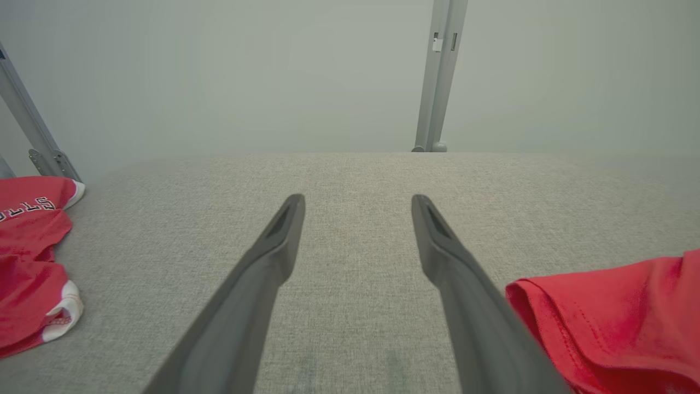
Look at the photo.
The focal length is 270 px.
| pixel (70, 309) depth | 16 centimetres |
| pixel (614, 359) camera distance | 13 centimetres |
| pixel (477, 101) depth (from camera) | 65 centimetres |
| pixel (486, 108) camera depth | 66 centimetres |
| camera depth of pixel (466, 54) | 59 centimetres |
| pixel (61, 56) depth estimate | 56 centimetres |
